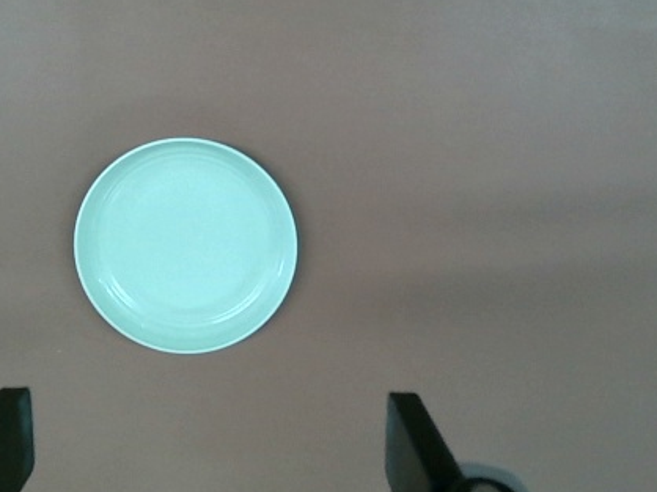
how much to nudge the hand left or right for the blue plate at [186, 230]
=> Left 49 mm.
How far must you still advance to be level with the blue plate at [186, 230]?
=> 397 mm.
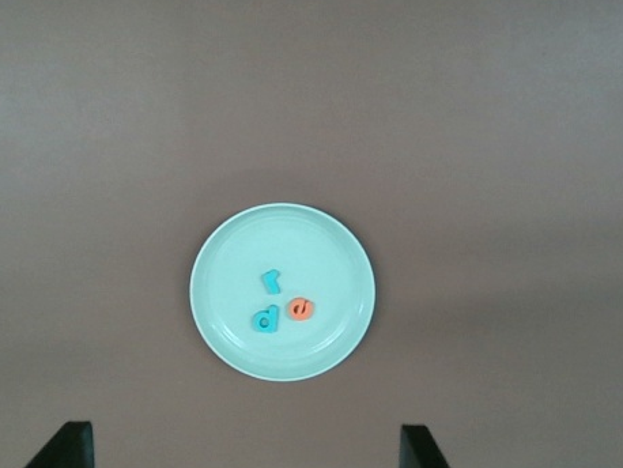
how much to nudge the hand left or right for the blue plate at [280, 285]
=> Right 9 mm.
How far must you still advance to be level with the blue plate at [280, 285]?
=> 420 mm.
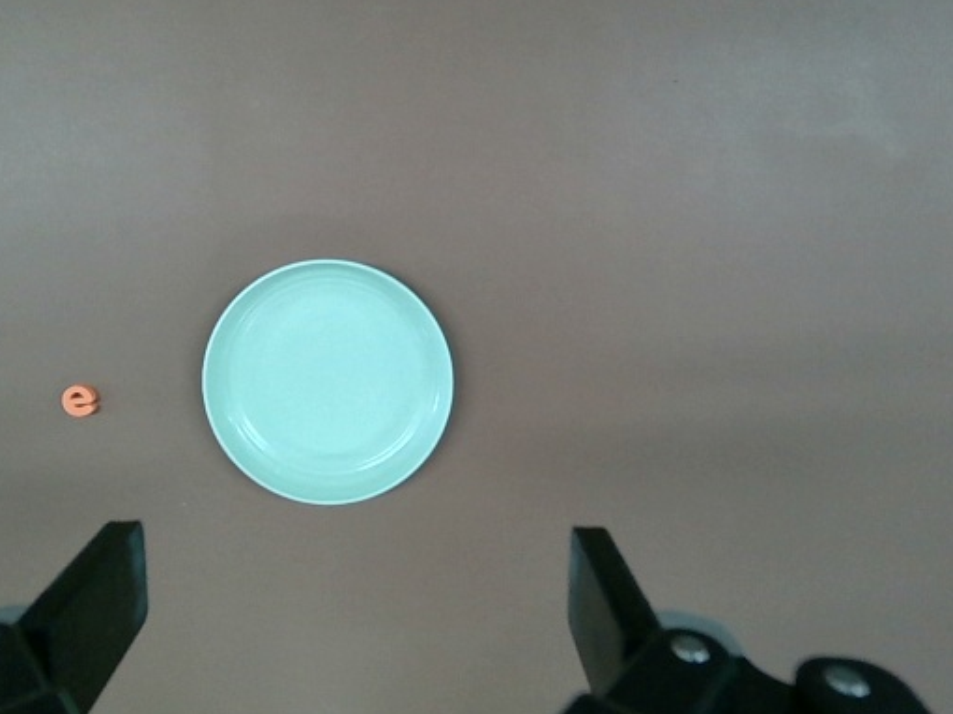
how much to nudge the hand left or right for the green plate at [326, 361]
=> Left 55 mm.
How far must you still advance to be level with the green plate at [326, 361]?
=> 426 mm.
